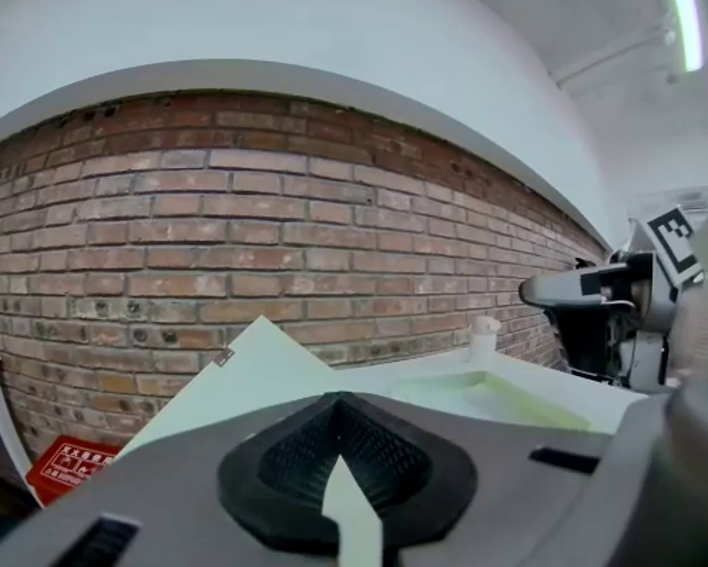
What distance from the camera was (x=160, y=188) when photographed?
0.34 meters

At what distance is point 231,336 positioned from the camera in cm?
42.0

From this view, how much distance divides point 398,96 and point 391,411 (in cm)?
61.7

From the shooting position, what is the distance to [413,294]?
604 mm

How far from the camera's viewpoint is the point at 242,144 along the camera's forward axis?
413 millimetres

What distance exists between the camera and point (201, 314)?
0.39 m

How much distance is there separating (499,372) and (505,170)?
0.75 metres

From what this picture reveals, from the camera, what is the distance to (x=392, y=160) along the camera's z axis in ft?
1.86

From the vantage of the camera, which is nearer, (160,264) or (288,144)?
(160,264)

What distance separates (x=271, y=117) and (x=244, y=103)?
0.276ft

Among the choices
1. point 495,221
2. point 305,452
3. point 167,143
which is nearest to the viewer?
point 305,452

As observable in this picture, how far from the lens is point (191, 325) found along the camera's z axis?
0.39m

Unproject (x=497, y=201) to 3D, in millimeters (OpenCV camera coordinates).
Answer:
(593, -331, 769)

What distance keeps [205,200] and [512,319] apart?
114.9cm

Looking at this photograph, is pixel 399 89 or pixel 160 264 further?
pixel 399 89

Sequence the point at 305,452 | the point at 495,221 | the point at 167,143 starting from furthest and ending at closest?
the point at 495,221 → the point at 167,143 → the point at 305,452

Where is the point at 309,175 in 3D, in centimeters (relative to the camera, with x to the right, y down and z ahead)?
(-10.4, -26.3, 48.0)

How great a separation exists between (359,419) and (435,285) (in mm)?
602

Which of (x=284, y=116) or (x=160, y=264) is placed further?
(x=284, y=116)

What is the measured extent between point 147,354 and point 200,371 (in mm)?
130

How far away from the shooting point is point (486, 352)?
19.92 inches

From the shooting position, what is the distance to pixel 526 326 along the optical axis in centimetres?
88.4

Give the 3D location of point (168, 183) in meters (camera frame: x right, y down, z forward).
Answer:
(-0.410, -0.227, 0.353)
